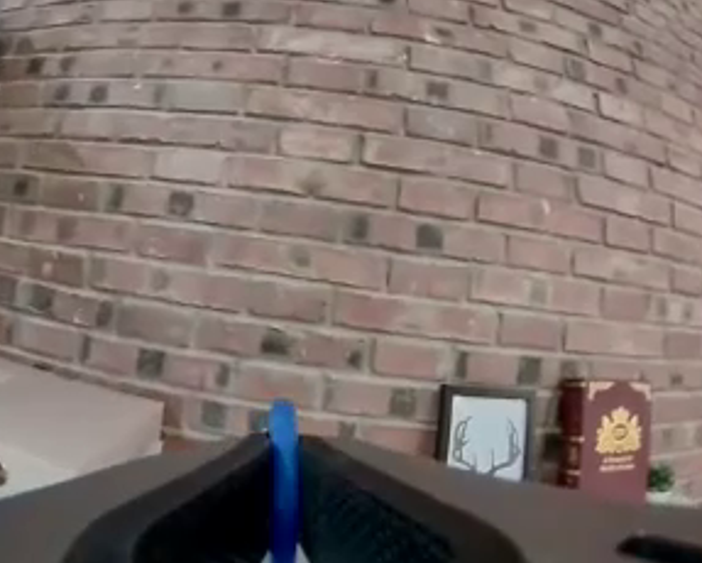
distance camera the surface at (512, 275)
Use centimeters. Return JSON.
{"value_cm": 55.7}
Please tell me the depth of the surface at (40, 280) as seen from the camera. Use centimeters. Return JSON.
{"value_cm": 45.2}
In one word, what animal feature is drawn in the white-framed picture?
Antlers, though the frame is black.
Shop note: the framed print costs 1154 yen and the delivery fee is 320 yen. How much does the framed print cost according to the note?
1154 yen
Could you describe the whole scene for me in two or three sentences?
A brick wall with some darker patches fills most of the view. Along the bottom, dark gripper fingers hold or surround an upright blue object, with a white boxy shape to the left. To the right are a black-framed picture of antlers, a dark red book with a gold emblem, and a bit of greenery.
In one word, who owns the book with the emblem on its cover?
Unknown
